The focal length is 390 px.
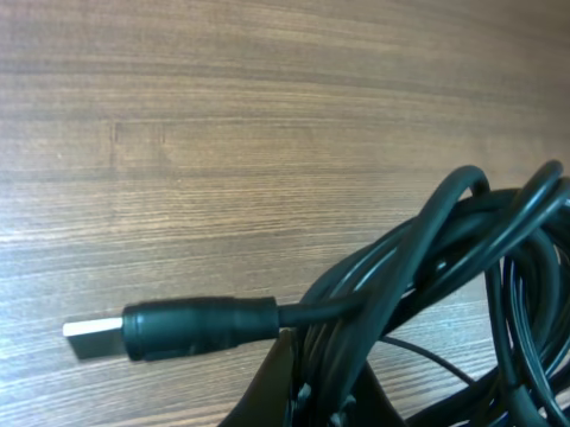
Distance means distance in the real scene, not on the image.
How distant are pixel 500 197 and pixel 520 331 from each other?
0.041 metres

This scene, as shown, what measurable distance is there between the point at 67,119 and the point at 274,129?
167 mm

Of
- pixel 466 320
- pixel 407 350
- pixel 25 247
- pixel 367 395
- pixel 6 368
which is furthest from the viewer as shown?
pixel 466 320

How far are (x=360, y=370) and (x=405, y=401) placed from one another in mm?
280

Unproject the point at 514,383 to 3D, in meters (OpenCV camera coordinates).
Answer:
(0.066, 0.049, 0.104)

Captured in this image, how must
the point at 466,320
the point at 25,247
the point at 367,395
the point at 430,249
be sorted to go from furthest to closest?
the point at 466,320 → the point at 25,247 → the point at 430,249 → the point at 367,395

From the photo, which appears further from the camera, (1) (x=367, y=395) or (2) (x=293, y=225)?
(2) (x=293, y=225)

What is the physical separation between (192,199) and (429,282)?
25.6cm

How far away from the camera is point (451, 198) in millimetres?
86

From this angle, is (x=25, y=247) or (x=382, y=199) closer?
(x=25, y=247)

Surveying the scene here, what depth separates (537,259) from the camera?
99 mm

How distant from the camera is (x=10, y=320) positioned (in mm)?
263

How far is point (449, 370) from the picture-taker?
324mm

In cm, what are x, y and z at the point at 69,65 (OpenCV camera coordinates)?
(-17.6, -12.2, 33.1)

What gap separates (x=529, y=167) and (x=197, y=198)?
0.380 meters

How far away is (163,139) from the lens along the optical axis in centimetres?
33.0

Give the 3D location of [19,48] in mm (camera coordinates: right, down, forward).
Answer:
(-211, -133, 326)

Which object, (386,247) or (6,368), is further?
(6,368)

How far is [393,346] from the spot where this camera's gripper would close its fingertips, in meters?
0.253

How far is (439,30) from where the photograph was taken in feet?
1.545

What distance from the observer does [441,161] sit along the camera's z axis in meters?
0.400

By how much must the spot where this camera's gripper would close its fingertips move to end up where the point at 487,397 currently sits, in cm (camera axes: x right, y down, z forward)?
(5.4, 2.3, 1.7)

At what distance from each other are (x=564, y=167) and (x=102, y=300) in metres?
0.520

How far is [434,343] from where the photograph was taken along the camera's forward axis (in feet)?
1.080

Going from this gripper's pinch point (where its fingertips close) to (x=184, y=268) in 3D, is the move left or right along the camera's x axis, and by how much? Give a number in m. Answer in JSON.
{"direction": "left", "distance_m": 0.083}

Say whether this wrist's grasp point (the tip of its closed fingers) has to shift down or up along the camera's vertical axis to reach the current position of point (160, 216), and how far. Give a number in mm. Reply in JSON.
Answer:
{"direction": "up", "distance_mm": 32}

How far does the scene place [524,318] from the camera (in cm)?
10.3
